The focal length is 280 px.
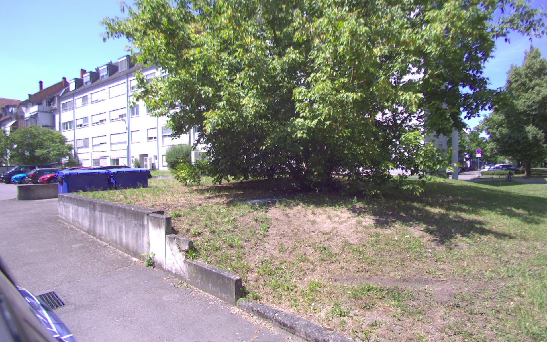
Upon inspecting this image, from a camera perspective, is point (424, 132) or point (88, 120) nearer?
point (424, 132)

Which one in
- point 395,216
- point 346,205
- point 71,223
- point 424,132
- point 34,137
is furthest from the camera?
point 34,137

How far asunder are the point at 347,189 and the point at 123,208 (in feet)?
16.8

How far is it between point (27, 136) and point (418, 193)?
5184 centimetres

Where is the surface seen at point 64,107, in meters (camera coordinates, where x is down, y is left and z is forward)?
(-10.05, 33.59, 46.65)

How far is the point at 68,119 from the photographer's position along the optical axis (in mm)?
45529

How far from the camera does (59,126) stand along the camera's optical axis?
47417mm

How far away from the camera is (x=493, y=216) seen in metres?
4.93

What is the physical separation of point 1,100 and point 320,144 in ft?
309

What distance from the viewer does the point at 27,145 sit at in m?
40.2

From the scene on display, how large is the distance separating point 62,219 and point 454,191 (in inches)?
403

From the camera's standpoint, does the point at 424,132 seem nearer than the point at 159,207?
No

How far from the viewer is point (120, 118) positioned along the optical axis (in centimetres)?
3545

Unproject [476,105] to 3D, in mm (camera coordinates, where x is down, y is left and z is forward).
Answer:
(-1315, -4357, 5975)

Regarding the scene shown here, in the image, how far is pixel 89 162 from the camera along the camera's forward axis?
41704 mm

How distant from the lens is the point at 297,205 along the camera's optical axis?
17.2 ft

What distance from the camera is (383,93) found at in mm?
4144

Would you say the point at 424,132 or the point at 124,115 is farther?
the point at 124,115

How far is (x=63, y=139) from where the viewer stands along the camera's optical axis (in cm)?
4259

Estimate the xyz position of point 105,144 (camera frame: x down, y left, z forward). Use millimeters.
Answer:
(-3471, 22571, 39151)

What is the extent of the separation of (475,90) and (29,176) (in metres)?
33.2

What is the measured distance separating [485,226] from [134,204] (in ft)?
19.5

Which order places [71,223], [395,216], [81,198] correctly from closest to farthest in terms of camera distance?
[395,216] → [81,198] → [71,223]
